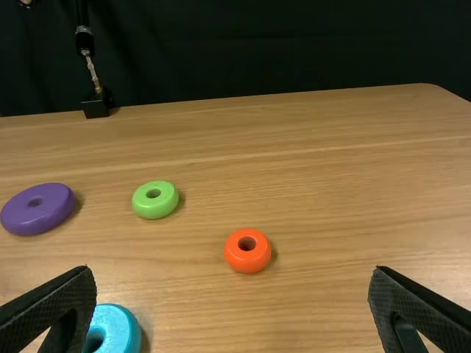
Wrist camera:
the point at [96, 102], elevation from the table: 0.031m.
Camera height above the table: 0.227m.
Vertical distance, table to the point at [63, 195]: 0.019m.
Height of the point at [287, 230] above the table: 0.000m.
